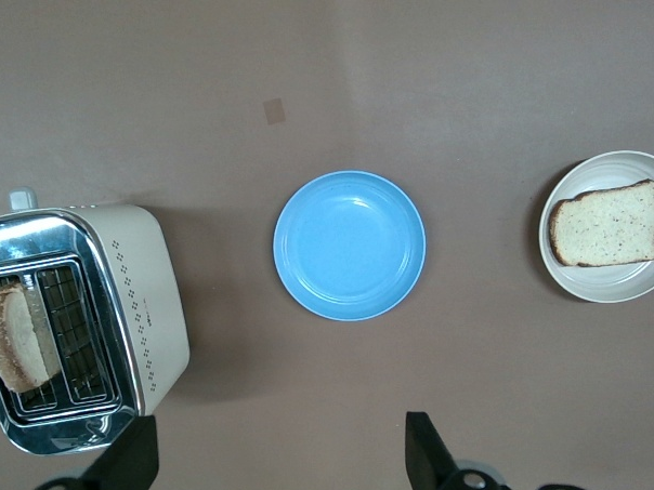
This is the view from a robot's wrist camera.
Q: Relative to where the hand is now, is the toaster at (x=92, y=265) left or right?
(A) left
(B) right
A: A
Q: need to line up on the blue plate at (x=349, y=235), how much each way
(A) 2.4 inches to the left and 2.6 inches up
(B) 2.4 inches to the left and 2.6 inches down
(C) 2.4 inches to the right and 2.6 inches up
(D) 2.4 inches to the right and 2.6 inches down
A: C
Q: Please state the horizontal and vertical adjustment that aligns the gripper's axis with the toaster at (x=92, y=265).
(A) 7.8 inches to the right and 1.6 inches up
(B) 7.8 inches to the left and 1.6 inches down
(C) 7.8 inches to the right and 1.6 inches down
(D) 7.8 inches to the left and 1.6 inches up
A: D
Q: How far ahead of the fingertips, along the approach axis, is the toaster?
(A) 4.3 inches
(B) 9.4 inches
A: B
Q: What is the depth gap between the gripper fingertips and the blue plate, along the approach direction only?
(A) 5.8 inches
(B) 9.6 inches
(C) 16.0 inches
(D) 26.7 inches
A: C
